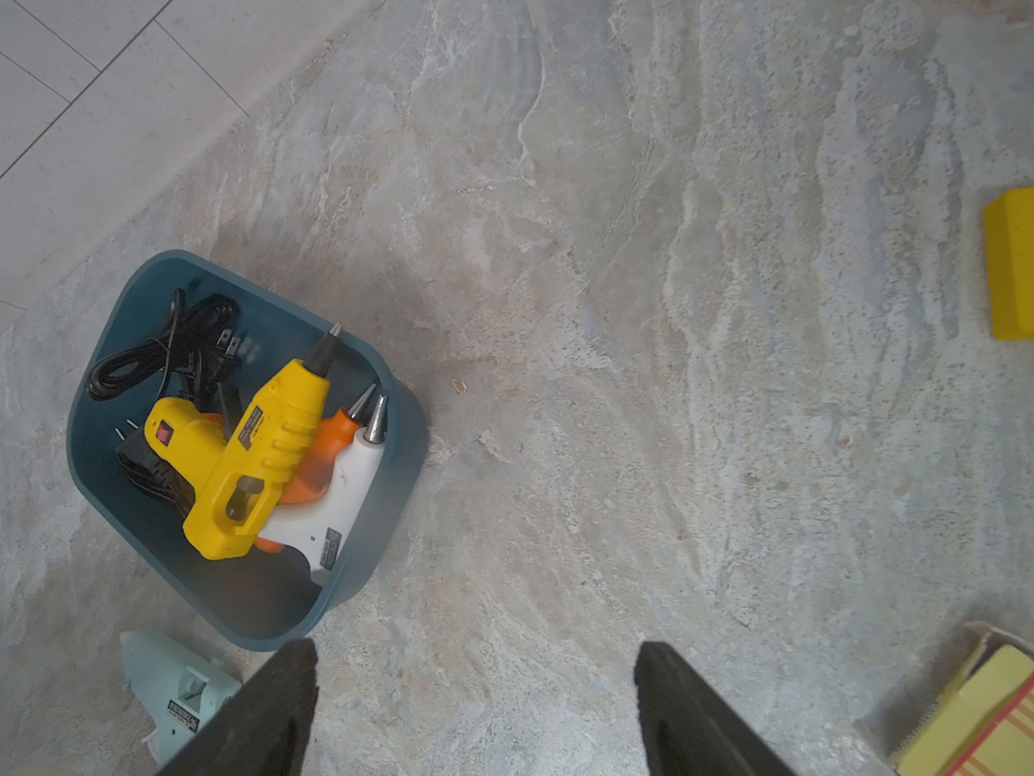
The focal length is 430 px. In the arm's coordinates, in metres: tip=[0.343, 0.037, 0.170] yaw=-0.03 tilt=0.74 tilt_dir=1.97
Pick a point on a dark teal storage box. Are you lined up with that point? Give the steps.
Dark teal storage box: at (254, 593)
Spot straight below the gripper: (579, 566)
Offset right in the picture ≈ -0.192 m
Offset up in the picture ≈ -0.020 m
Picture right, in the arm's axes = (cos(yaw), sin(yaw)) = (cos(-0.03), sin(-0.03)) = (1.000, -0.030)
Picture up, in the arm's axes = (-sin(yaw), cos(yaw)) = (0.030, 1.000)
Move = offset right × picture right + offset up × picture up = -0.192 × (1.000, -0.030) + (-0.020) × (0.030, 1.000) = (-0.193, -0.014) m
Target = tip + move = (0.343, 0.037) + (-0.193, -0.014) = (0.150, 0.023) m
Distance to move = √((-0.193)² + (-0.014)²) = 0.194 m
Lined up (within 0.02 m)? 0.194 ≥ 0.02, so no
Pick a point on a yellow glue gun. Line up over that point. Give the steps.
Yellow glue gun: at (236, 473)
Spot straight below the gripper: (579, 566)
Offset right in the picture ≈ -0.164 m
Offset up in the picture ≈ 0.046 m
Picture right, in the arm's axes = (cos(yaw), sin(yaw)) = (cos(-0.03), sin(-0.03)) = (1.000, -0.030)
Picture up, in the arm's axes = (-sin(yaw), cos(yaw)) = (0.030, 1.000)
Move = offset right × picture right + offset up × picture up = -0.164 × (1.000, -0.030) + 0.046 × (0.030, 1.000) = (-0.163, 0.051) m
Target = tip + move = (0.343, 0.037) + (-0.163, 0.051) = (0.180, 0.088) m
Distance to move = √((-0.163)² + 0.051²) = 0.171 m
Already lined up (within 0.02 m)? 0.171 ≥ 0.02, so no
